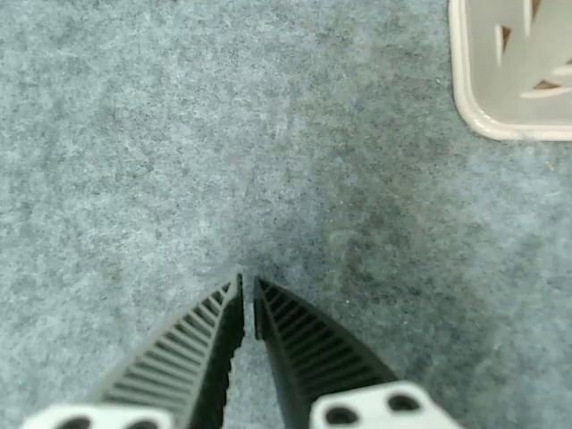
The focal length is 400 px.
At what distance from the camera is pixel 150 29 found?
0.14 m

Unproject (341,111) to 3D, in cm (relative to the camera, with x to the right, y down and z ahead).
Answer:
(1.9, -3.5, 13.5)

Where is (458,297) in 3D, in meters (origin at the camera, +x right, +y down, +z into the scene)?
(0.054, 0.025, 0.126)

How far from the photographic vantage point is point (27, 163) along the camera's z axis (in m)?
0.13

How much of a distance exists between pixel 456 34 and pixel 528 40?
0.04 metres

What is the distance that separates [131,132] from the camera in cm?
13.3

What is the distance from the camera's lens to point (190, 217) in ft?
0.42

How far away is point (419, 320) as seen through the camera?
0.12 metres

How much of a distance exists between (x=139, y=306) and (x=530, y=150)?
135mm

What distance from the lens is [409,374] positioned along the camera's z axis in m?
0.12

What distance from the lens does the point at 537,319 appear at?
0.410 ft

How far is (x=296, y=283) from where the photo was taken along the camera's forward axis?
126 mm

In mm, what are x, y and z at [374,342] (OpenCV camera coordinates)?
(27, 39, 124)

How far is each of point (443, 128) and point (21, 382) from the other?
0.505 ft

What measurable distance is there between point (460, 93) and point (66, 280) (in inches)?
5.49

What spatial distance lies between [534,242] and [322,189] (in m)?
0.07

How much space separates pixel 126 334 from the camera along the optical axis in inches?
4.84

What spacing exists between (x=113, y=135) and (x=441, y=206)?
10.9cm
